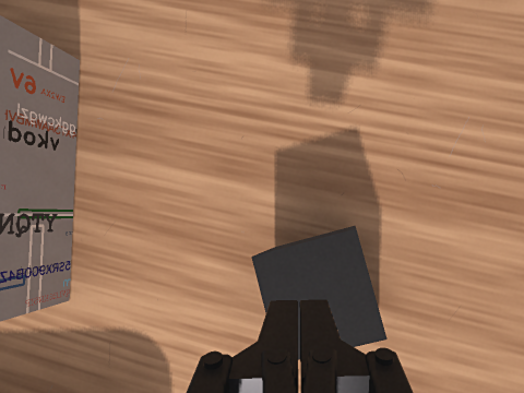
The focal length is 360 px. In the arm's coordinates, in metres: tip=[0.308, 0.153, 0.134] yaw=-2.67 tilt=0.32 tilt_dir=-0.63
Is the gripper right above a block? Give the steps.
Block: pixel (326, 278)
Going straight down, the gripper lands at: (313, 291)
Offset right in the image ≈ 0.006 m
Offset up in the image ≈ 0.006 m
Image right, in the arm's axes = (cos(yaw), sin(yaw)) = (cos(-2.67), sin(-2.67)) = (-0.891, -0.454)
Image up, in the arm's axes = (-sin(yaw), cos(yaw)) = (0.454, -0.891)
Move = offset right · image right + offset up · image up = 0.006 · (-0.891, -0.454) + 0.006 · (0.454, -0.891) = (-0.003, -0.008) m
New position = tip + move = (0.308, 0.153) + (-0.003, -0.008) = (0.305, 0.145) m
Distance to move = √((-0.003)² + (-0.008)²) = 0.009 m
Lined up (within 0.02 m)? 0.009 < 0.02, so yes
